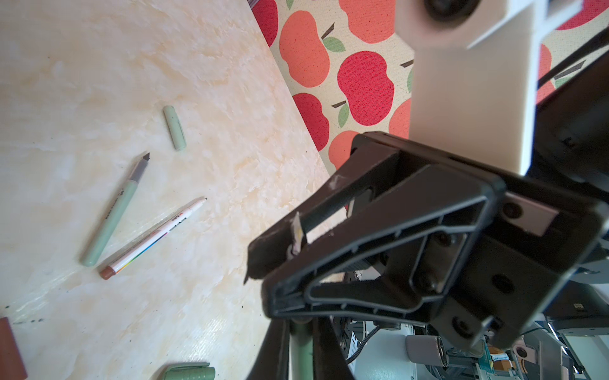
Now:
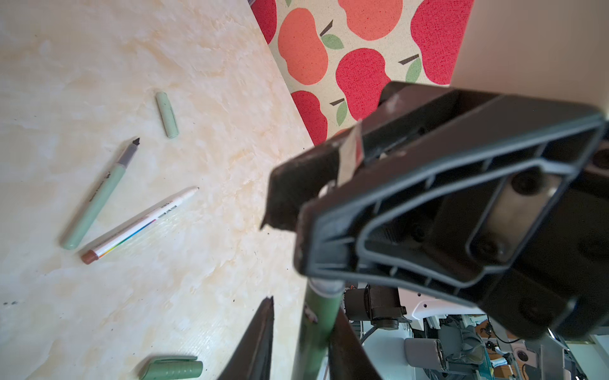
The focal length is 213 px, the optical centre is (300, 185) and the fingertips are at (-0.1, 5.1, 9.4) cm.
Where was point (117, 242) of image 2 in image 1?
[132, 257]
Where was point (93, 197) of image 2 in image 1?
[109, 214]
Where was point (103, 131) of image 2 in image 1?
[115, 148]
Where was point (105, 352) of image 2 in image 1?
[125, 363]
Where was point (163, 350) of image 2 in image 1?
[177, 358]
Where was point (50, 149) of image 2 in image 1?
[67, 170]
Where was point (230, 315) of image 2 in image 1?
[239, 321]
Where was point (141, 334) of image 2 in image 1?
[157, 344]
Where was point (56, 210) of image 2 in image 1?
[75, 228]
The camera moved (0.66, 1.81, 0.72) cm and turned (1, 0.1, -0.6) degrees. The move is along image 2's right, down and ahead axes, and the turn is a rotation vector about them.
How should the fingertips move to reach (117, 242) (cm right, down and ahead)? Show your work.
Same point in image 1: (132, 257)
Lens distortion: small
Without the rotation = (132, 257) rotated by (-1, -0.1, 0.6) degrees = (130, 259)
Parallax in y = 259 - 242 = 17 px
Pixels from centre = 259 - 185 = 74 px
Depth = (focal length * move down - pixels from centre * move ahead) / parallax = (213 * 1.81 - 74 * 0.72) / 17 = (385.53 - 53.28) / 17 = 332.25 / 17 = 19.5 cm
Right of the camera ≈ -16.7 cm
Down from the camera ≈ 4.9 cm
From the fingertips = (right, down, depth) - fingertips = (-16.7, 4.9, 19.5) - (-0.1, 5.1, 9.4) = (-16.6, -0.2, 10.1) cm
Is that point where the fingertips would close? no
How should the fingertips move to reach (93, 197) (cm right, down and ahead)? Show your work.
Same point in image 1: (109, 214)
Lens distortion: small
Without the rotation = (109, 214) rotated by (-1, -0.1, 0.6) degrees = (108, 216)
Parallax in y = 216 - 197 = 19 px
Pixels from centre = 216 - 185 = 31 px
Depth = (focal length * move down - pixels from centre * move ahead) / parallax = (213 * 1.81 - 31 * 0.72) / 19 = (385.53 - 22.32) / 19 = 363.21 / 19 = 19.1 cm
Right of the camera = (x - centre x) * depth / focal length = (93 - 300) * 19.1 / 213 = -18.6 cm
Down from the camera = (y - centre y) * depth / focal length = (197 - 185) * 19.1 / 213 = 1.1 cm
From the fingertips = (right, down, depth) - fingertips = (-18.6, 1.1, 19.1) - (-0.1, 5.1, 9.4) = (-18.5, -4.0, 9.7) cm
Is that point where the fingertips would close? no
